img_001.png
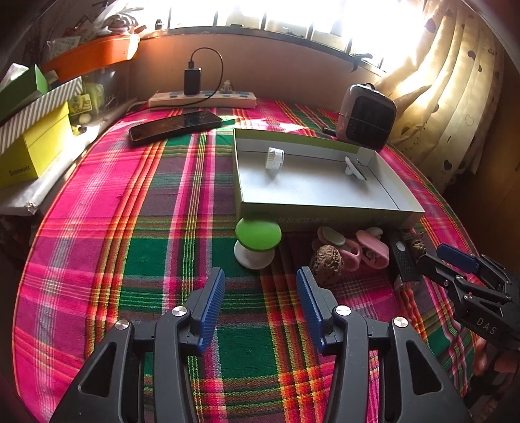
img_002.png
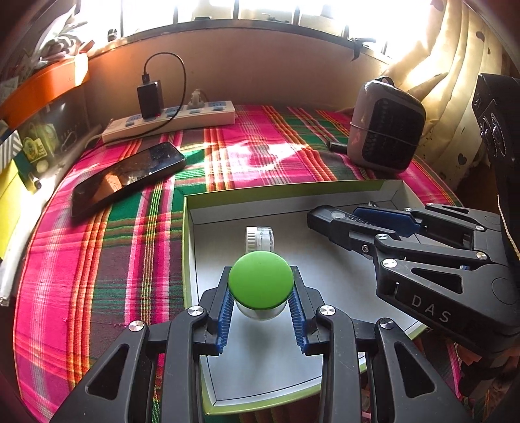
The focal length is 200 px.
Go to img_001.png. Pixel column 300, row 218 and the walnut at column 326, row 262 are 4.6 centimeters apart.
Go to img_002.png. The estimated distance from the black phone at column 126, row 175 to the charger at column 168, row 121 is 14.4 centimeters.
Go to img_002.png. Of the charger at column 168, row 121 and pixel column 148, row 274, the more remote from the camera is the charger at column 168, row 121.
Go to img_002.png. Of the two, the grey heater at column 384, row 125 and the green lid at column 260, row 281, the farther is the grey heater.
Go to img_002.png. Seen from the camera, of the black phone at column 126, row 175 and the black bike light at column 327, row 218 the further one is the black phone.
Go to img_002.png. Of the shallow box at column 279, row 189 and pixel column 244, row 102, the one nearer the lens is the shallow box at column 279, row 189.
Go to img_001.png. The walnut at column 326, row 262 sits 14.1 centimeters from the camera.
